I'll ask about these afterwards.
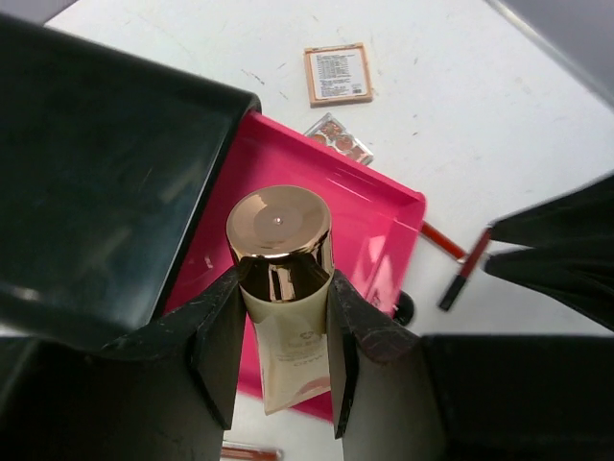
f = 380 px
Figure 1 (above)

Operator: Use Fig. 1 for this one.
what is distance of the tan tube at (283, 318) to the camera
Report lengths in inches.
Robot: 5.1 in
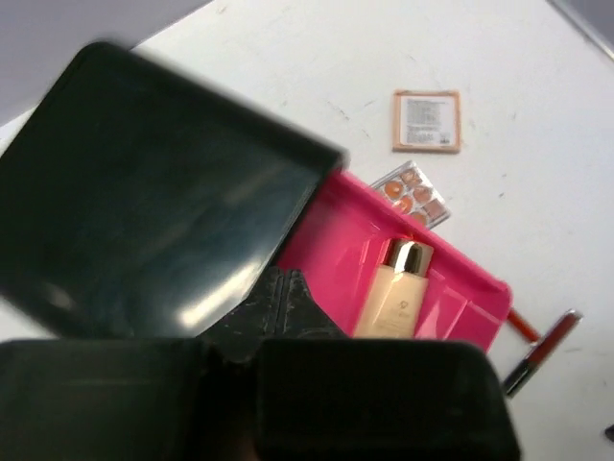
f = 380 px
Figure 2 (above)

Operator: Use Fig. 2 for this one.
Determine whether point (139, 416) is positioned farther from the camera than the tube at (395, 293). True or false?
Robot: false
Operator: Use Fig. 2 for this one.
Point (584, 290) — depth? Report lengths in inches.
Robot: 14.0 in
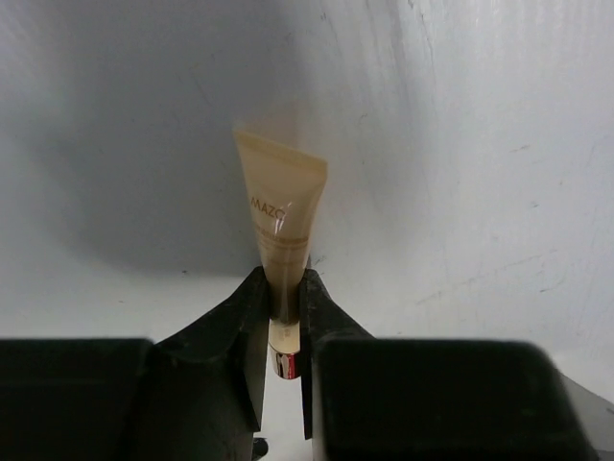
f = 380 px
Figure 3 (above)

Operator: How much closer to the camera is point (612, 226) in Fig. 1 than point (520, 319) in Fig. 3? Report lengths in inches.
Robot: 1.7 in
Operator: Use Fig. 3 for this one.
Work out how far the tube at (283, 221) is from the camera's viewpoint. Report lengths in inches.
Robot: 4.4 in
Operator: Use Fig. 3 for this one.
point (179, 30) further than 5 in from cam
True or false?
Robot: false
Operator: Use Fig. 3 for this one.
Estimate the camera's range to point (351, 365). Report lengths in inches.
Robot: 1.3 in
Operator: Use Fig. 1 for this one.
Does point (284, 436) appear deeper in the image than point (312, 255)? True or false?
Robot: true
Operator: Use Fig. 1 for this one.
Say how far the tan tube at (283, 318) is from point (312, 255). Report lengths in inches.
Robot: 1.1 in
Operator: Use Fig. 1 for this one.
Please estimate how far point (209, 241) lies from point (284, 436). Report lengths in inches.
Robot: 8.7 in
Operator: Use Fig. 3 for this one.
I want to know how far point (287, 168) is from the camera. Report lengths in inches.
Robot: 4.1 in
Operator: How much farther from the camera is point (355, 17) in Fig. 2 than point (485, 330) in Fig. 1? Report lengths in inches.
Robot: 2.4 in
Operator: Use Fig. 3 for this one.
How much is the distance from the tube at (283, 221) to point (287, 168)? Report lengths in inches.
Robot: 0.6 in
